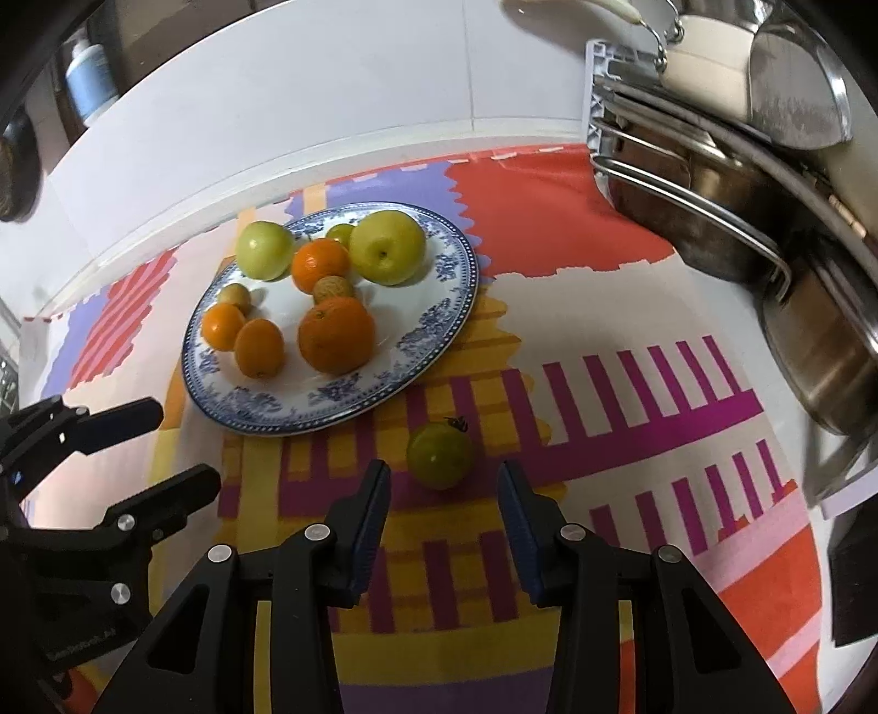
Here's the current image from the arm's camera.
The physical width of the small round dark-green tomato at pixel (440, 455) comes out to 0.028 m.
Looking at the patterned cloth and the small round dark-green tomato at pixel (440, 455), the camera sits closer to the small round dark-green tomato.
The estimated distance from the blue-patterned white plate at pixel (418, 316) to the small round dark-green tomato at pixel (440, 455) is 0.090 m.
